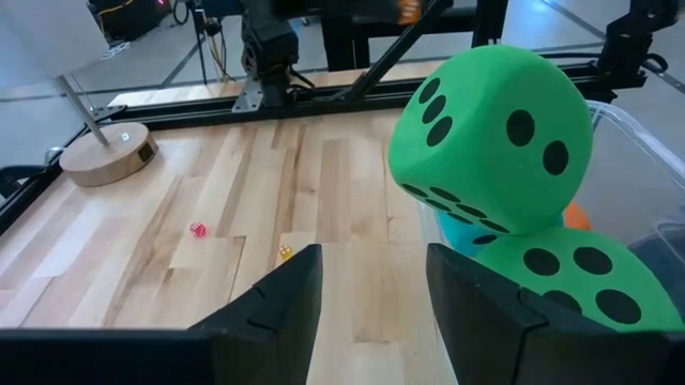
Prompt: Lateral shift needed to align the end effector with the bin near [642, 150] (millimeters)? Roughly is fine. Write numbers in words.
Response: two hundred eighteen millimetres right

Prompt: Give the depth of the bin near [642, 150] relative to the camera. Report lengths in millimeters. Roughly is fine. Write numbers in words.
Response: two hundred sixty-three millimetres

